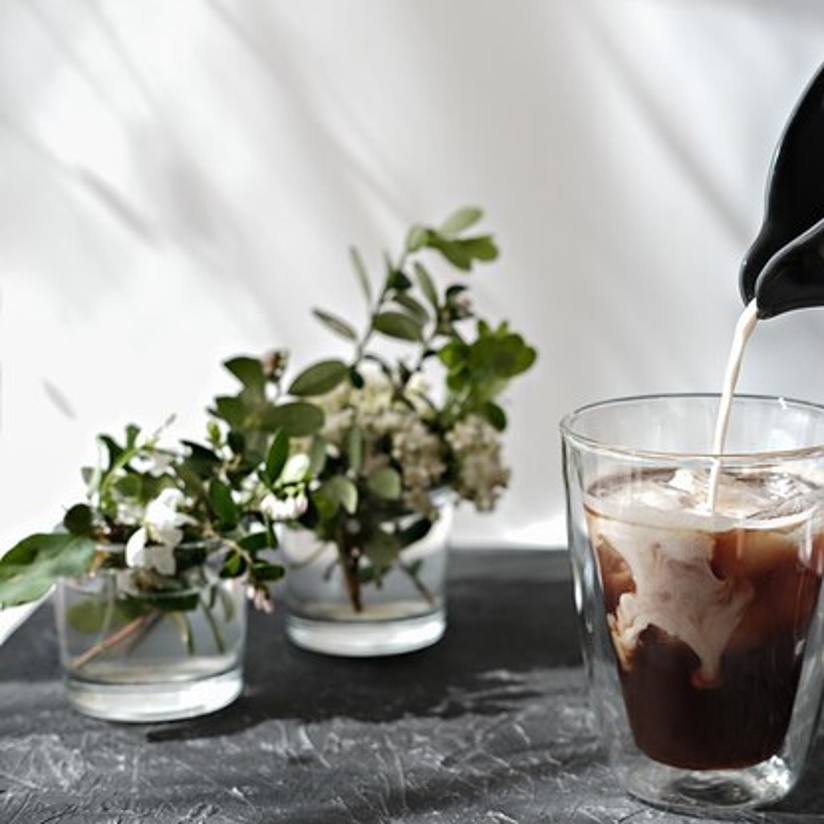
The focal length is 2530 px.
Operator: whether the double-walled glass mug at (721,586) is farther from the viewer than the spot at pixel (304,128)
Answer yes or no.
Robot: No
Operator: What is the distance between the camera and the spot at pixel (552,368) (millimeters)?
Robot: The spot at pixel (552,368) sits about 1035 millimeters away.
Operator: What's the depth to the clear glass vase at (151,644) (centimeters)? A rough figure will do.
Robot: It's roughly 85 centimeters from the lens.
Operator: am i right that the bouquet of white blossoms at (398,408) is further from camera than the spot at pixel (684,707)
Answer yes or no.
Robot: Yes
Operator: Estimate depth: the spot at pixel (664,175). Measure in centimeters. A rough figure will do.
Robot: Close to 102 centimeters.
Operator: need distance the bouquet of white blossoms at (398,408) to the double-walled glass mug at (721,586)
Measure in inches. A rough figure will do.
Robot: Estimated: 8 inches.
